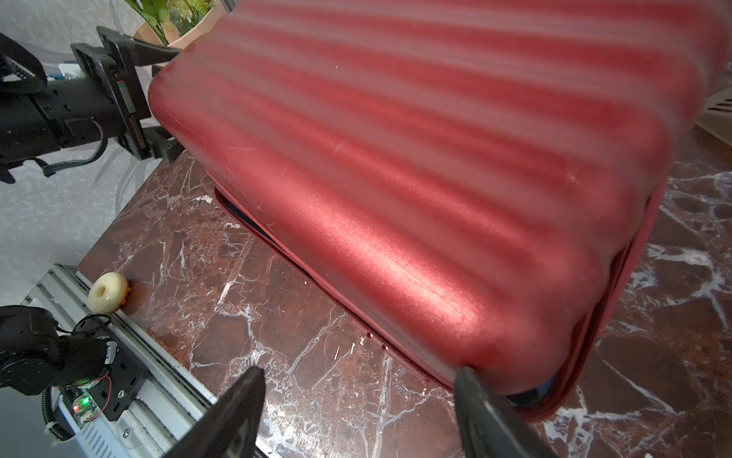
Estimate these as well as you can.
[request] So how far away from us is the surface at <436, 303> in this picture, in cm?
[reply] Depth: 9.7cm.
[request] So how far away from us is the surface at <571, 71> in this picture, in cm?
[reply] Depth: 10.3cm.
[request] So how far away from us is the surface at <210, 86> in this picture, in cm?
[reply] Depth: 20.8cm.
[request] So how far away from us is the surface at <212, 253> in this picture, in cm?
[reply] Depth: 46.2cm.
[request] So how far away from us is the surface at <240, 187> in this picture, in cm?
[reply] Depth: 15.7cm.
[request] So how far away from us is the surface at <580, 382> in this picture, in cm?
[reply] Depth: 25.9cm.
